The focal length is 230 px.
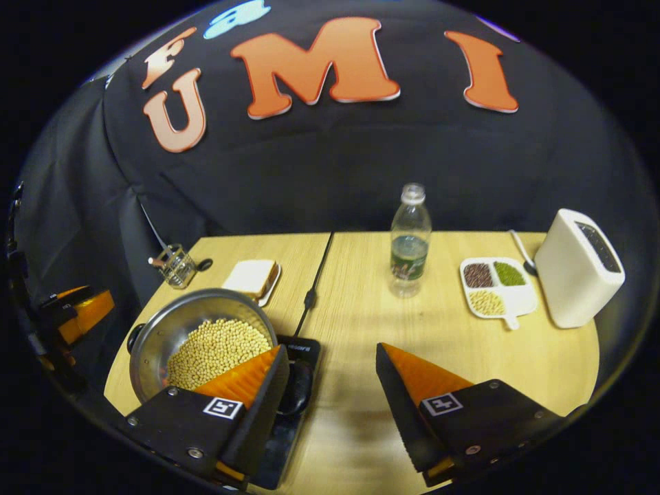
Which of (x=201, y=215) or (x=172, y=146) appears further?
(x=201, y=215)

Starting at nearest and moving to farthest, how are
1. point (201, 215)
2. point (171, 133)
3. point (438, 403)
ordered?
point (438, 403), point (171, 133), point (201, 215)

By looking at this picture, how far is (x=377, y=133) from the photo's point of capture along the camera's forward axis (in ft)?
1.731

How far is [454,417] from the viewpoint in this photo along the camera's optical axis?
47 millimetres

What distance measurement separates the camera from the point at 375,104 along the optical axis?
465 mm

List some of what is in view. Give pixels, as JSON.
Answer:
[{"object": "bean-filled pot", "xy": [200, 337]}, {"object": "induction cooktop", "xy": [300, 357]}]

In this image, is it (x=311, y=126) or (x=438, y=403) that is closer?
(x=438, y=403)

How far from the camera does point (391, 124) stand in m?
0.503

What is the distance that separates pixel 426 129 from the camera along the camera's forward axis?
0.488 m

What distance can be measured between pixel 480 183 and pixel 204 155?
0.840m

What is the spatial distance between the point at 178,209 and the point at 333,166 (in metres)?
0.592

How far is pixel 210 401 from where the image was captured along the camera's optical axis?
59 millimetres

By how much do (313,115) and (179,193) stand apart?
1.770 ft

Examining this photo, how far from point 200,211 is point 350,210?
0.537 meters

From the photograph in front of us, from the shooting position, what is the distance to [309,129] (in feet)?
1.780

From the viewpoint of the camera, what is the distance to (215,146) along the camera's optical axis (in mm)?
560

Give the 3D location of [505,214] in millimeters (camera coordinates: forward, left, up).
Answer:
(597, -598, 145)

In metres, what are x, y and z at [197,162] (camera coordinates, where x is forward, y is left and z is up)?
(0.589, 0.415, 0.322)
